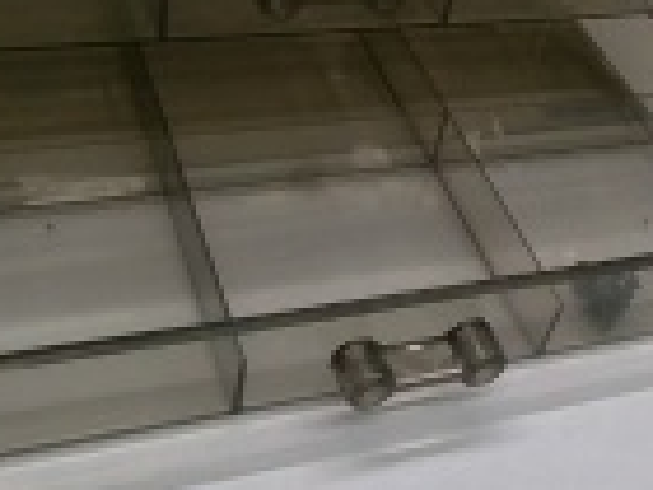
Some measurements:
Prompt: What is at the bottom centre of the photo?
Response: It is a smoky, see-through handle with two rounded ends.

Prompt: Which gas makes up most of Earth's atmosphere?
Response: Nitrogen

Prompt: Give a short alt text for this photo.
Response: Close-up of a tinted clear divided drawer

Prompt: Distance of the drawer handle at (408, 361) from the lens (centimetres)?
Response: approximately 20.8 cm

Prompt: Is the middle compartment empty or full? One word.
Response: Empty

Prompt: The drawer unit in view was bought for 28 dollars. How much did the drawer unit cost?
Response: 28 dollars

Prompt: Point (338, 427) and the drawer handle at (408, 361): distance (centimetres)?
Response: approximately 2.1 cm

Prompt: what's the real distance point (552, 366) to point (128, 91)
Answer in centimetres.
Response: approximately 13.7 cm

